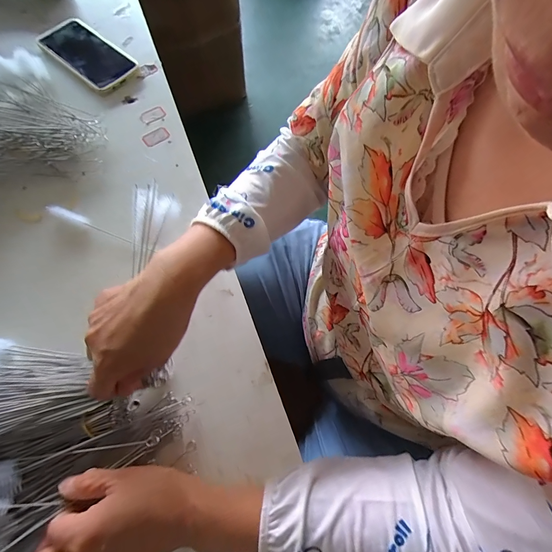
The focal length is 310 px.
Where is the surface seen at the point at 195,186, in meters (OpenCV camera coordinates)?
(-0.108, -0.120, 0.420)

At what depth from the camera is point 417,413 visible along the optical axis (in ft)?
0.753

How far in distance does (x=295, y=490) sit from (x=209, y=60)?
1280 mm

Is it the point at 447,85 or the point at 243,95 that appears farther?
the point at 243,95

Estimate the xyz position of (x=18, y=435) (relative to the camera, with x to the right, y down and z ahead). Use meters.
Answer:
(-0.230, 0.143, 0.280)

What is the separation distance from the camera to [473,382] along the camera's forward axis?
187 millimetres

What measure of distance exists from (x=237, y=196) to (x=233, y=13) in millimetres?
1151

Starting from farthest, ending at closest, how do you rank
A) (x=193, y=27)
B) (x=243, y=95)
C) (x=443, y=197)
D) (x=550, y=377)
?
(x=243, y=95)
(x=193, y=27)
(x=443, y=197)
(x=550, y=377)

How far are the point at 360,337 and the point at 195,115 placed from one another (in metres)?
1.201

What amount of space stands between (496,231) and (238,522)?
10.49 inches

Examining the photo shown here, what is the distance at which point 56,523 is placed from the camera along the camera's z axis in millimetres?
243

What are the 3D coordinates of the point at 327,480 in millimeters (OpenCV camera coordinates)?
(42, 168, 257)

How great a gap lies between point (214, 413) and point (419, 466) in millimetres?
197

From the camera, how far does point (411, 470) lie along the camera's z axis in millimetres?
266

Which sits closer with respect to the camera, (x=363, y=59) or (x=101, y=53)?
(x=363, y=59)

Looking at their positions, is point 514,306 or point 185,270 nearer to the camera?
point 514,306

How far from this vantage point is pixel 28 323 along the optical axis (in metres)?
0.342

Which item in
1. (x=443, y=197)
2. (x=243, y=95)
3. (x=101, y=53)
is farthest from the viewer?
(x=243, y=95)

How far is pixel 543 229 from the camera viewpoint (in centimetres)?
15.6

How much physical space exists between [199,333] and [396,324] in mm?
217

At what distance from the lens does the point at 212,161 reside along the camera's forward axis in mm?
1446

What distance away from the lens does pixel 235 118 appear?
1.425 m

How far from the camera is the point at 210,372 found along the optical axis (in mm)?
337
